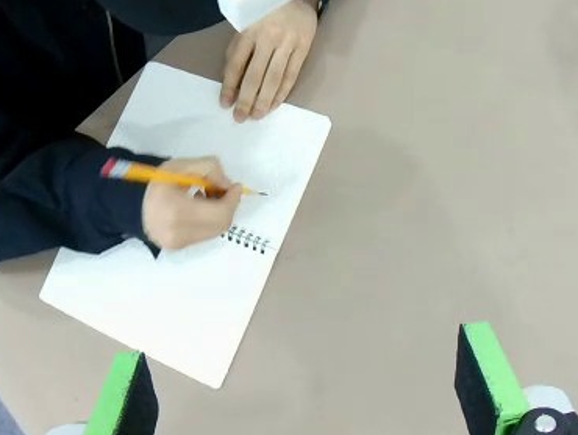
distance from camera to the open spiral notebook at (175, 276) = 53.0 cm
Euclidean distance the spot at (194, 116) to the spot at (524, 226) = 34.2 cm
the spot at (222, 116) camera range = 55.6 cm
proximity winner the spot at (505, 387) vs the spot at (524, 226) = The spot at (505, 387)
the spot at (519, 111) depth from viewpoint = 52.7 cm
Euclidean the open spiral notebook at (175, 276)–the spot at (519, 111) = 37.4 cm
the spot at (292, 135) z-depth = 54.5 cm
